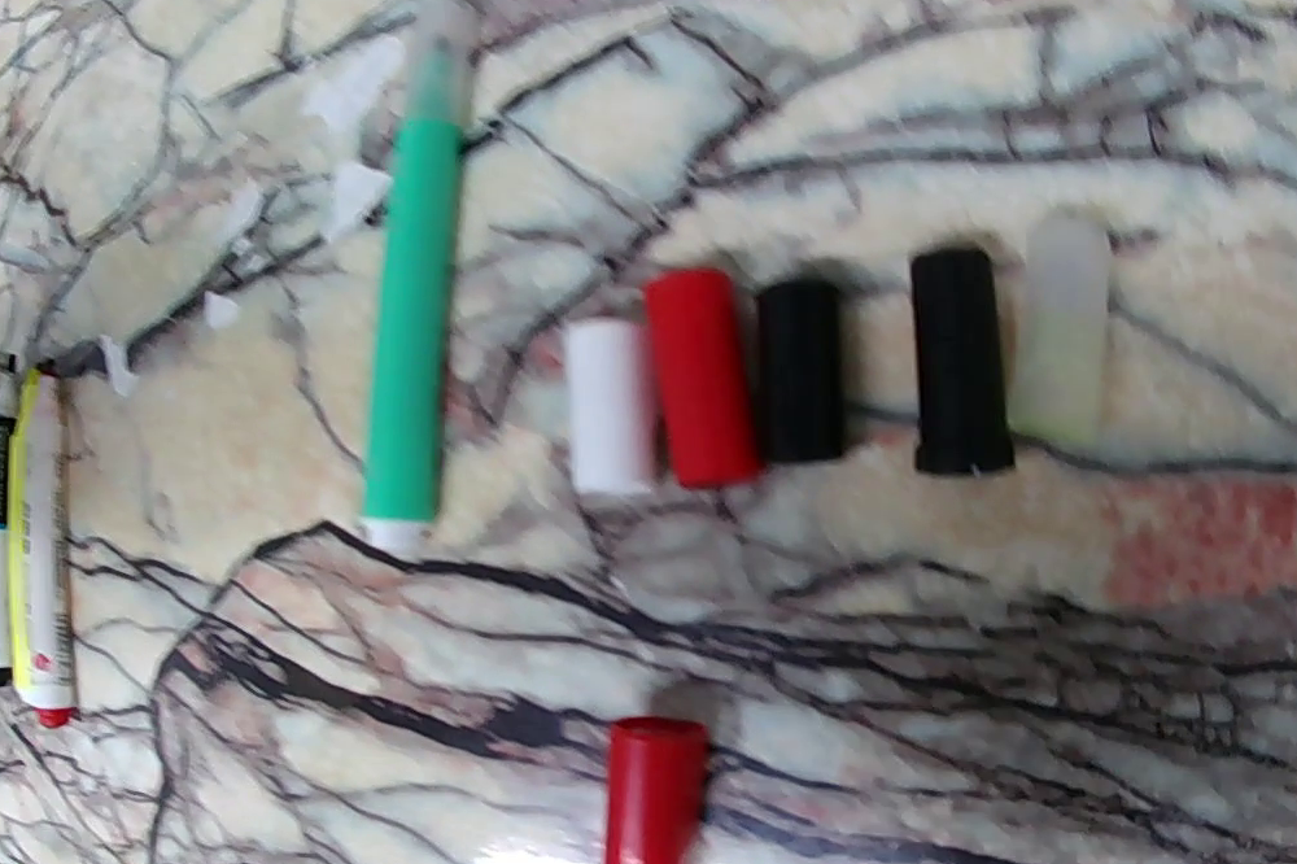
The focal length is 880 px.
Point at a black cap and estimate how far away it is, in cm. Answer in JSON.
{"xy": [956, 309], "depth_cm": 13.2}
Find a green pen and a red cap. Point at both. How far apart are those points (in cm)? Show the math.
Green pen: pixel (409, 374), depth ≈ 18.1 cm
Red cap: pixel (656, 756), depth ≈ 15.1 cm
Gap across the image ≈ 8.9 cm
Depth gap = 18.1 − 15.1 = 3.0 cm
Straight-line distance = √(gap across the image² + depth gap²) = √(8.9² + 3.0²) = 9.4 cm
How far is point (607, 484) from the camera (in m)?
0.158
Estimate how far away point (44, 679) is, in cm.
24.8
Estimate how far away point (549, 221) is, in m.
0.180
